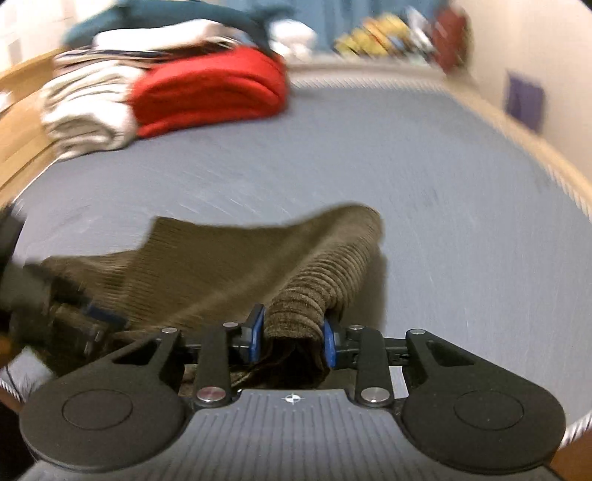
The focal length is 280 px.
Is the spot at pixel (132, 267) at less than 50 centimeters from the camera?
=> yes
Is the distance from the camera to the spot at pixel (379, 293) smaller than the distance from the camera to the spot at pixel (450, 98)?
=> yes
Is the camera more than 60 centimeters away from the spot at pixel (108, 109)?
=> yes
Under 50 centimeters from the camera, the spot at pixel (189, 38)?
=> no
Camera-wise, the spot at pixel (417, 316) or the spot at pixel (460, 176), which is closer?
=> the spot at pixel (417, 316)
